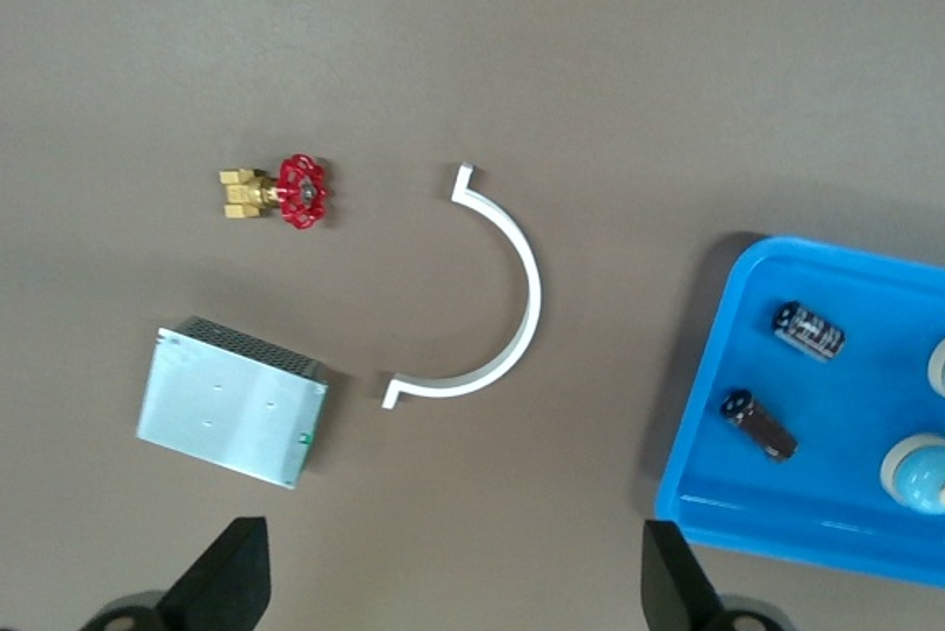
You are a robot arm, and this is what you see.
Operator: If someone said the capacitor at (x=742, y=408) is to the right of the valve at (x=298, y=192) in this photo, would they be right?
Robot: Yes.
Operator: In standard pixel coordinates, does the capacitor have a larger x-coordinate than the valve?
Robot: Yes.
